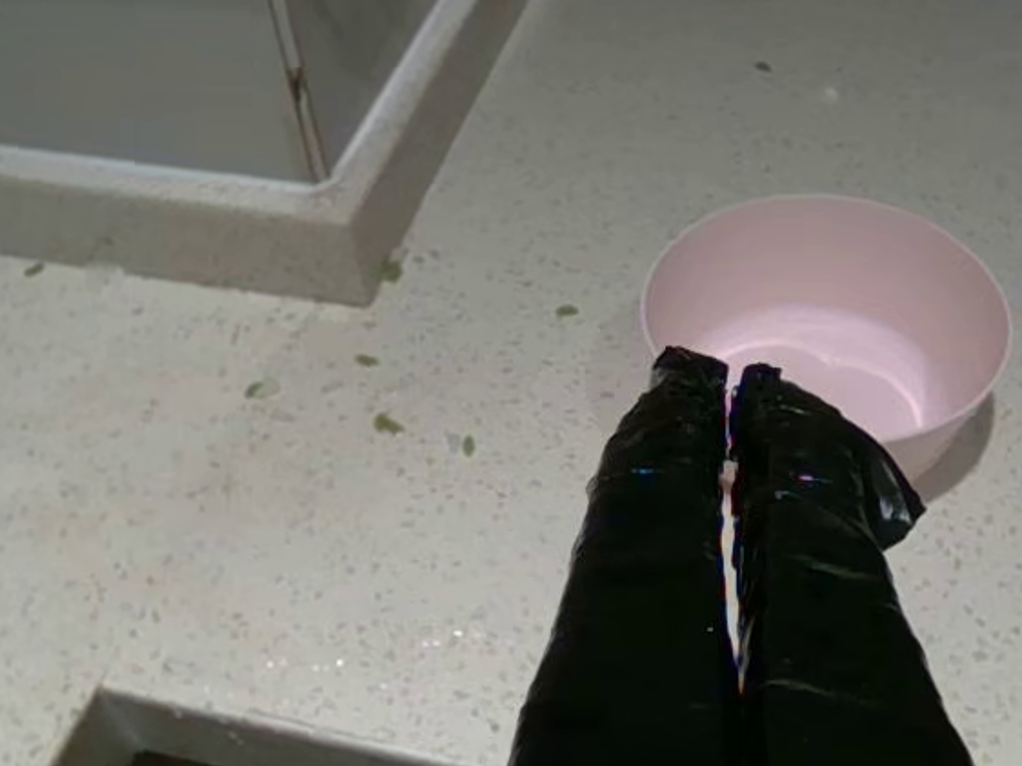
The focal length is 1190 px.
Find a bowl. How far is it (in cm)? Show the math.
Location: (826, 317)
Edges: (684, 230), (994, 383)
Span in the image = sqrt((994 - 684)^2 + (383 - 230)^2) = 346 px
Actual span ≈ 12.6 cm
Distance from the camera = focal length * actual span / span in the image = 1190 * 12.6 / 346 = 43.3 cm
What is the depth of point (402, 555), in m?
0.38
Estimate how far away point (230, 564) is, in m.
0.38
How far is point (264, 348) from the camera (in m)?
0.43
